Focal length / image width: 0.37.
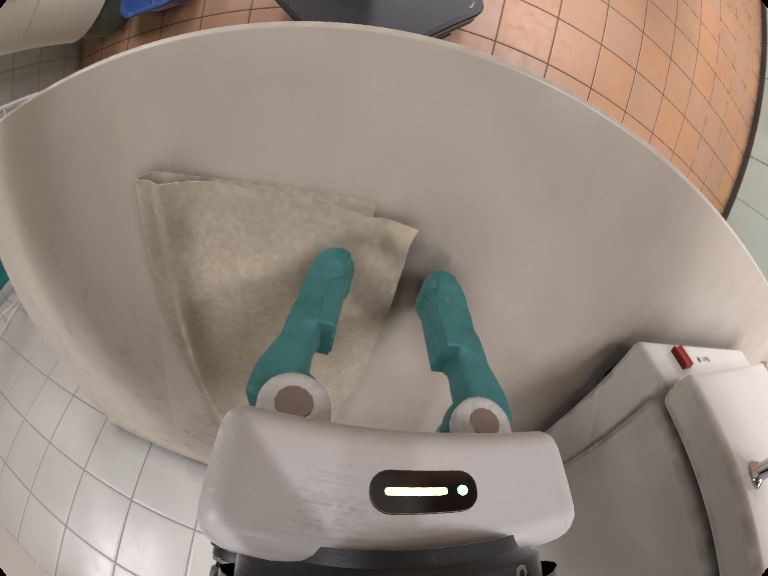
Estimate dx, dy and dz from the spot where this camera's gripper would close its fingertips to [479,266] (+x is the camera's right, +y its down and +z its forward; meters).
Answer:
(0.044, -0.008, 0.008)

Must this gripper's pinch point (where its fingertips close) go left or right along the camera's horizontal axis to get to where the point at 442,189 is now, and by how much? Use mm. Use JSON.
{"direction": "right", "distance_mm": 23}

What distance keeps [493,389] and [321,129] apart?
109 mm

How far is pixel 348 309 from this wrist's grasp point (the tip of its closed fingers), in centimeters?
3.1

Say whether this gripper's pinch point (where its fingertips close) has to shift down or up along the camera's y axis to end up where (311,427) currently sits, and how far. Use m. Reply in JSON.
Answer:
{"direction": "down", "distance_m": 0.026}

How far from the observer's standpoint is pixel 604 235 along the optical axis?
0.12m

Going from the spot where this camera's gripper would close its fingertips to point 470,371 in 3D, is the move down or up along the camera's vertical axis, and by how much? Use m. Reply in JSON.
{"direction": "down", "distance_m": 0.029}

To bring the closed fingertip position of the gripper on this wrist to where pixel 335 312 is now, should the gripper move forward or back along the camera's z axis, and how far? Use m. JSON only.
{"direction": "back", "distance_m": 0.034}

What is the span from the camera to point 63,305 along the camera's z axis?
0.523 ft

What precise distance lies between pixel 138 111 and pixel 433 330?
16.6 centimetres

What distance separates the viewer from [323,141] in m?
0.10

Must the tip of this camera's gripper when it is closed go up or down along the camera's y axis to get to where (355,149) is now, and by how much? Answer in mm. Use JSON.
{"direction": "up", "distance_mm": 50}

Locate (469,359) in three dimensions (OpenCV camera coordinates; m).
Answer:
(0.028, 0.024, 0.089)

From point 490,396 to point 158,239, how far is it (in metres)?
0.16

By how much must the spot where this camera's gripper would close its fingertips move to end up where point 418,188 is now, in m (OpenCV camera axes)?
(0.013, -0.037, -0.014)

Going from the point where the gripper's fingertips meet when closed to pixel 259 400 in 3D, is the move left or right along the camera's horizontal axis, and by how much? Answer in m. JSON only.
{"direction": "left", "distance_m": 0.030}

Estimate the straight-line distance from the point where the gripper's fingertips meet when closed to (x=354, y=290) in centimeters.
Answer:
2.0

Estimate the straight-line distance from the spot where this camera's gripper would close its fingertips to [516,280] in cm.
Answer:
6.8

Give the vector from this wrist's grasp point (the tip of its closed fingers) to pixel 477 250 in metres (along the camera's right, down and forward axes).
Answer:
(0.042, -0.015, 0.003)

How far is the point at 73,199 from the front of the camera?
100 mm
